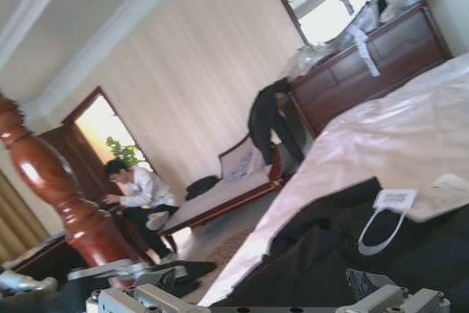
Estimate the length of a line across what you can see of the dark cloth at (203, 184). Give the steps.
Actual size ≈ 41.5 cm
Edge pixels: (187, 193), (218, 177)
Size in the image = √((218 − 187)² + (193 − 177)²) = 35 px
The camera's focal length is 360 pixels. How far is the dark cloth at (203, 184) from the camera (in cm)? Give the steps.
Depth = focal length × actual size ÷ size in the image = 360 × 41.5 ÷ 35 = 426.9 cm
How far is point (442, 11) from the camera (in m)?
2.800
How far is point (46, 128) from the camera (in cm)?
485.4
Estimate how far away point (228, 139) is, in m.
4.000
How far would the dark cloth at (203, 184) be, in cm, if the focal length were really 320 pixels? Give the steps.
Depth = focal length × actual size ÷ size in the image = 320 × 41.5 ÷ 35 = 379.4 cm
